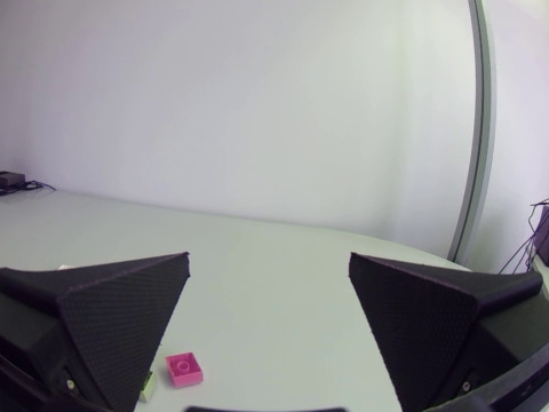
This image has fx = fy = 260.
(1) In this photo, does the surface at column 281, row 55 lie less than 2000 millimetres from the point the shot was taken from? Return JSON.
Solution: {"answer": true}
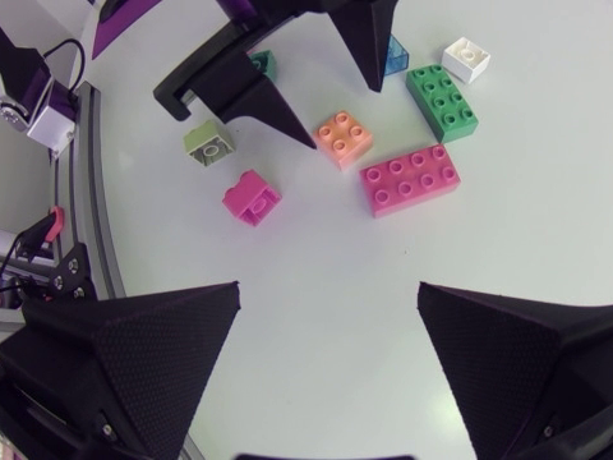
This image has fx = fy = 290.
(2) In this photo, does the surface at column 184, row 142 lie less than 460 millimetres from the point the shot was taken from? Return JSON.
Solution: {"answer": true}
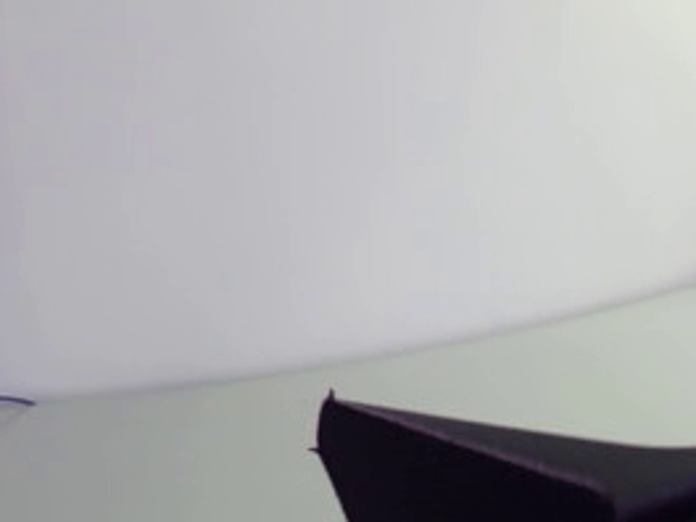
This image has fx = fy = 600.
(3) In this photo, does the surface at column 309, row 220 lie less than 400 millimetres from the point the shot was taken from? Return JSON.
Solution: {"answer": false}
